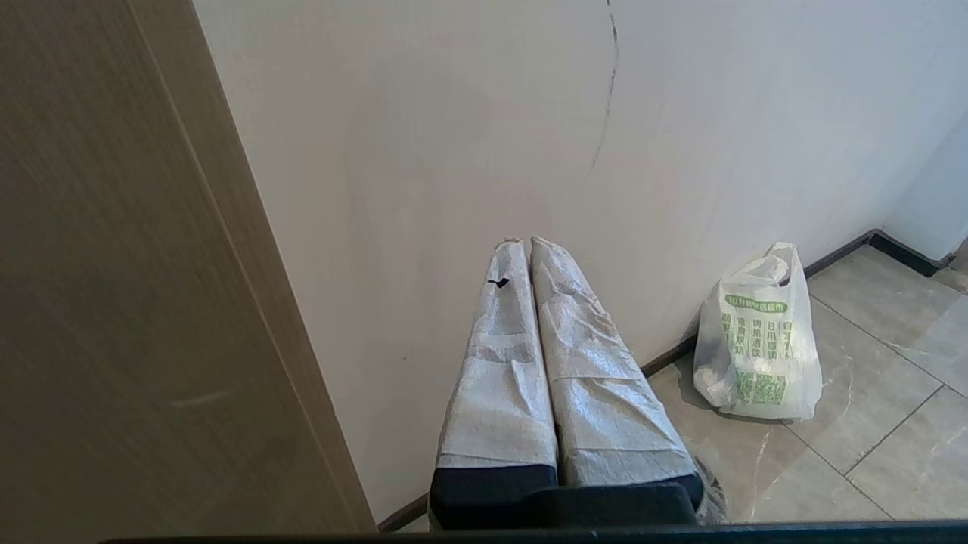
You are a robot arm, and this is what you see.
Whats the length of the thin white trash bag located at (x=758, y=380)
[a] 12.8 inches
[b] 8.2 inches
a
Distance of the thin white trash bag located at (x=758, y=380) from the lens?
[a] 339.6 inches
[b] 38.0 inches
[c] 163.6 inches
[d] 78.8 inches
b
